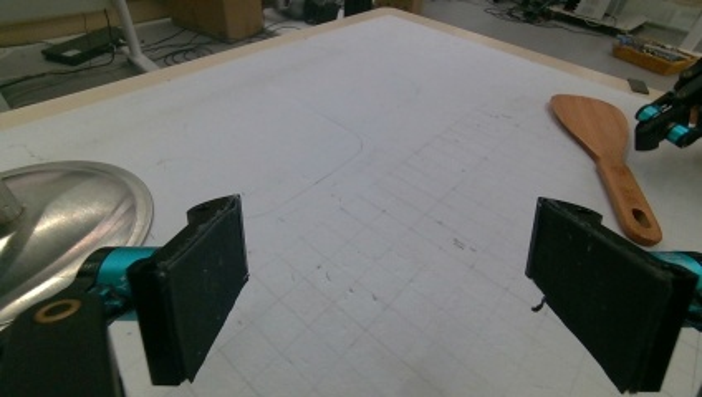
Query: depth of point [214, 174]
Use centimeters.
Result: 28.0 cm.
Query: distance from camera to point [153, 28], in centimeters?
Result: 209.0 cm.
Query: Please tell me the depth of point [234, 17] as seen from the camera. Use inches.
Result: 77.9 in.
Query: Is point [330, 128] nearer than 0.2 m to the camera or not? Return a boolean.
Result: False
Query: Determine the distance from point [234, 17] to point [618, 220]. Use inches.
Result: 85.2 in.
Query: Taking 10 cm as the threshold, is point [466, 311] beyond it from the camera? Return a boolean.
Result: True
